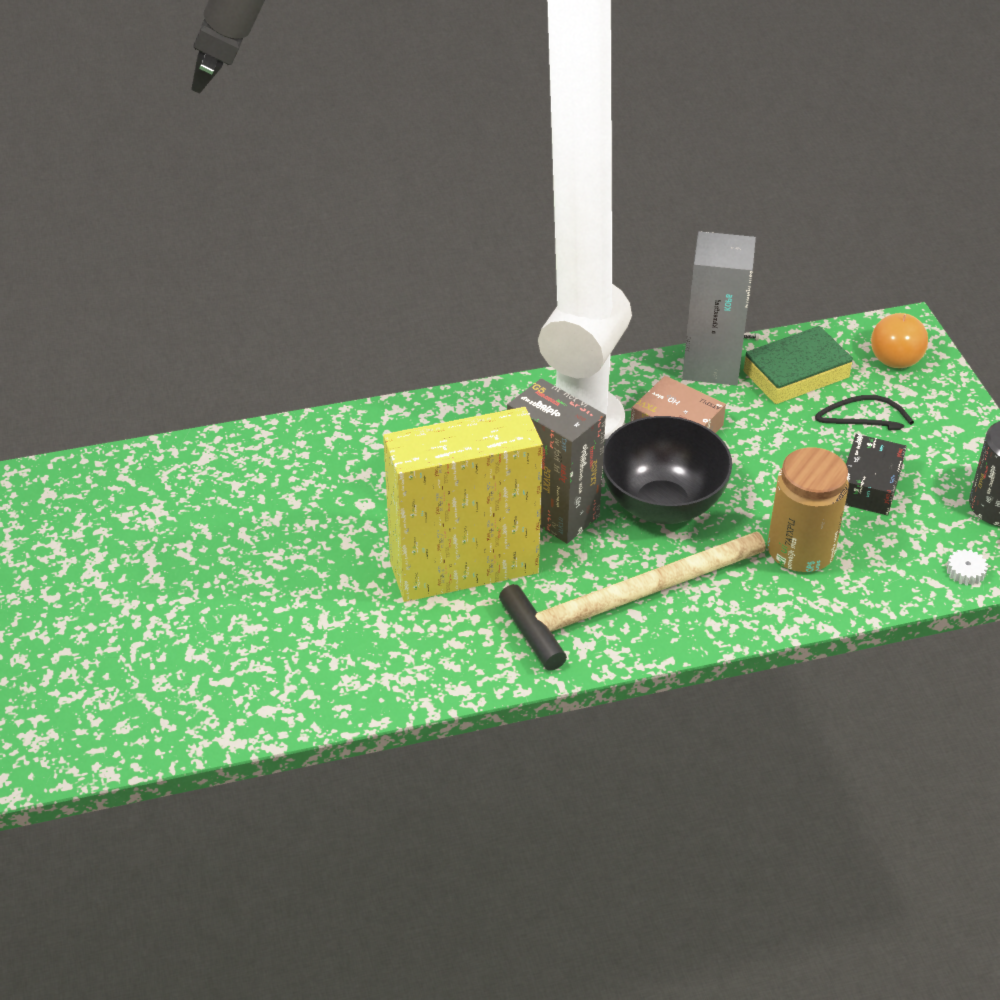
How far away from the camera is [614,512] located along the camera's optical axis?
209.8 cm

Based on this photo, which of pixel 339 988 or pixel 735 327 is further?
pixel 339 988

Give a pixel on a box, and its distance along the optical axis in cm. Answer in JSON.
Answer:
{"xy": [718, 307], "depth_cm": 217.7}

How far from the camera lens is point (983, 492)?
2065 millimetres

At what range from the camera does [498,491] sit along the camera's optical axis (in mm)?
1918

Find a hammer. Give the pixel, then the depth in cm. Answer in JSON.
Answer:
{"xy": [615, 595], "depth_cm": 197.4}

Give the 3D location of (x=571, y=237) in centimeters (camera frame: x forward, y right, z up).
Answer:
(196.1, 7.8, 28.7)

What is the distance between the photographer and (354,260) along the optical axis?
3.76m

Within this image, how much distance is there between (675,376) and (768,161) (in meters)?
1.89

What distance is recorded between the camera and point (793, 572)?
203.2 cm

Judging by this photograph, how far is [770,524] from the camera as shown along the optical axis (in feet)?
6.67

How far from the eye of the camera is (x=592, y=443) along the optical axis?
78.27 inches

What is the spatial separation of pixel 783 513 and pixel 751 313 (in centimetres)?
171.6

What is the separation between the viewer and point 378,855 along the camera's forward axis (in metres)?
2.71

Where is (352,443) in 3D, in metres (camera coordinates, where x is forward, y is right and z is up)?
(2.180, -0.179, 0.069)

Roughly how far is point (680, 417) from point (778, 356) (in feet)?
0.58

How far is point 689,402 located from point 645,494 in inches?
5.64

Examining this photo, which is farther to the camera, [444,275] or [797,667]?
[444,275]

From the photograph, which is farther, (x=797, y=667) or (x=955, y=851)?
(x=797, y=667)
